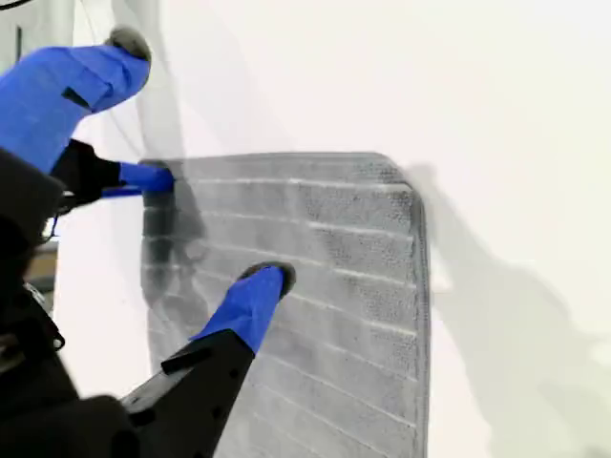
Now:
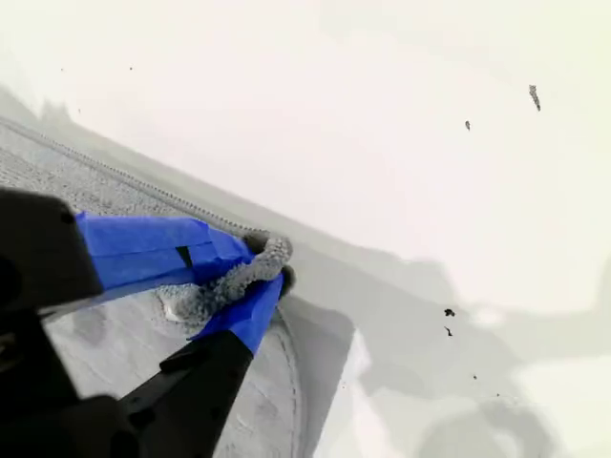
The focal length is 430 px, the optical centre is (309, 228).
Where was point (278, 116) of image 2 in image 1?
out of view
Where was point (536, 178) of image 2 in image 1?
out of view
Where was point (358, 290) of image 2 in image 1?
out of view
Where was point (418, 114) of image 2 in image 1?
out of view
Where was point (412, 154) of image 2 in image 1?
out of view
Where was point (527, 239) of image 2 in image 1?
out of view
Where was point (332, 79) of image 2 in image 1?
out of view
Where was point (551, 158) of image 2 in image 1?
out of view
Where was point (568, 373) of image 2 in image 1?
out of view
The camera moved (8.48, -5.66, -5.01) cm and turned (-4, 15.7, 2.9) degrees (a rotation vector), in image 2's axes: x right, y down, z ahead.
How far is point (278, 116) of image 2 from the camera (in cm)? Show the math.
Same point in image 1: out of view, so can't triangulate
Depth by eye ≈ 20.2 cm
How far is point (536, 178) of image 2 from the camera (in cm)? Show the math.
Same point in image 1: out of view, so can't triangulate
Depth by eye ≈ 15.6 cm
